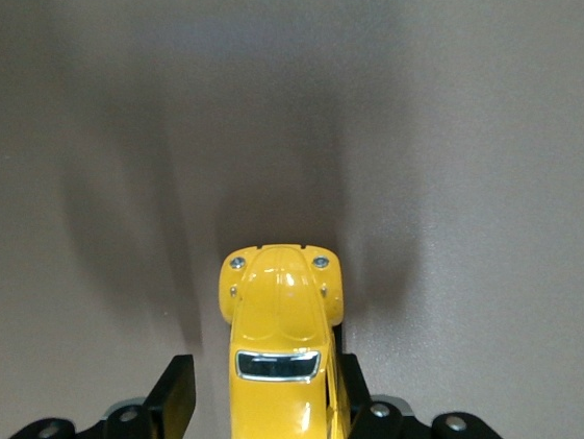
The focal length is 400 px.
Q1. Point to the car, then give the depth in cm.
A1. (282, 367), 13.0 cm

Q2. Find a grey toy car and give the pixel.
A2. Can't see any grey toy car.

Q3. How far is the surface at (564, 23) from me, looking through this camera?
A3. Around 14.3 cm.

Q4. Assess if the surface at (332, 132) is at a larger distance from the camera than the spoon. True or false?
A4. Can't see any spoon.

